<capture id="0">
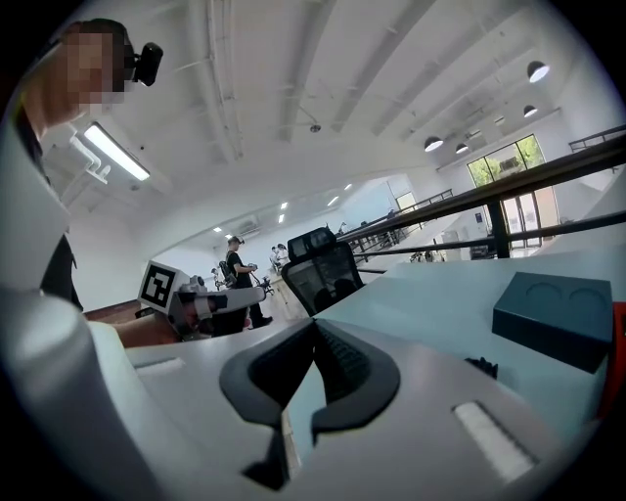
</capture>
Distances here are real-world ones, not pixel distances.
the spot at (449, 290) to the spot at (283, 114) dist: 3.49 metres
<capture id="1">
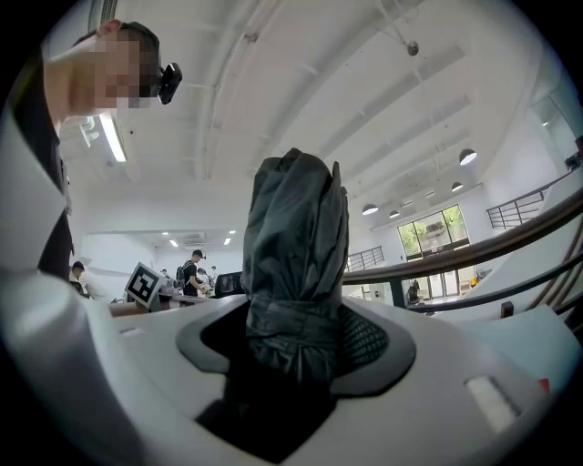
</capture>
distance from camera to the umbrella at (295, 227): 0.08 metres
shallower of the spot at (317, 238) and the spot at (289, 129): The spot at (317, 238)
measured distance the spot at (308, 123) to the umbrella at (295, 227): 3.19 metres
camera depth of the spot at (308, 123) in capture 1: 2.41 metres
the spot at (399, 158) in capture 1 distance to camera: 3.36 metres
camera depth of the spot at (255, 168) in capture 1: 3.26 metres
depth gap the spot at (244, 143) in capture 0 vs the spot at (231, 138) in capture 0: 0.40 metres
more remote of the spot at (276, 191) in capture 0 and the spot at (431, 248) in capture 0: The spot at (276, 191) in capture 0
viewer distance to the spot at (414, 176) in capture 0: 4.30 metres
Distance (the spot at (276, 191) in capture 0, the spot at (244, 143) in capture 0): 1.21 metres
